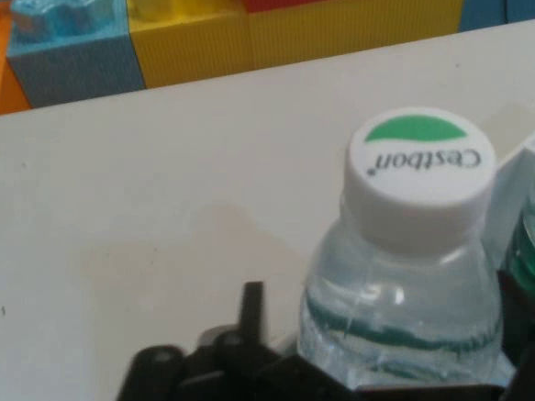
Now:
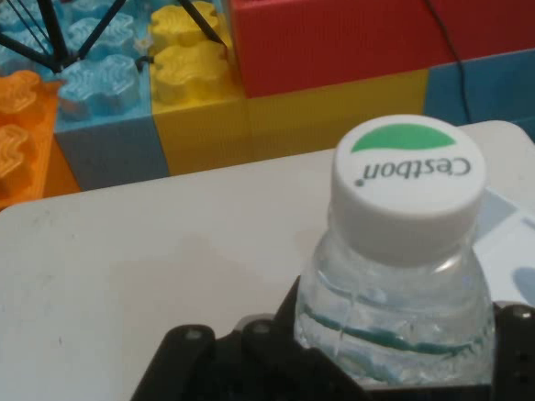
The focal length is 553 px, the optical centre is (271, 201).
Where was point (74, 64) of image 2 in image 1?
out of view
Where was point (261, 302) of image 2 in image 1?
[298, 245]
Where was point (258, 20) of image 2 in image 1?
out of view
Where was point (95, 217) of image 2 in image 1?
[55, 139]
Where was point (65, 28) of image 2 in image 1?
out of view
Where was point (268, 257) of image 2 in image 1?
[301, 185]
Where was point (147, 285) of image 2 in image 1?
[131, 227]
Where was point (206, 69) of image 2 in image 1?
out of view
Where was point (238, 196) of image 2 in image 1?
[252, 109]
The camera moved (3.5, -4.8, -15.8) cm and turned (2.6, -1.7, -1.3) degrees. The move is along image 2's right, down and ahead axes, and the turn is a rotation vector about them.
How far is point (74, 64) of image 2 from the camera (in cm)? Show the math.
In image 1: out of view, so can't triangulate
Estimated depth ≈ 91.8 cm
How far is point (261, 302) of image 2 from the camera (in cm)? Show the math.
In image 1: (298, 245)
Lens distortion: small
With the camera's turn undone = (298, 245) rotated by (-2.6, 1.7, 1.3) degrees = (313, 271)
Shift in x = 313 - 261 = 52 px
Pixels from centre = 313 - 271 = 42 px
Depth = (focal length · move right - pixels from centre · move ahead) / shift = (553 · 3.5 - 42 · (-15.8)) / 52 = (1935.5 - (-663.6)) / 52 = 2599.1 / 52 = 50.0 cm
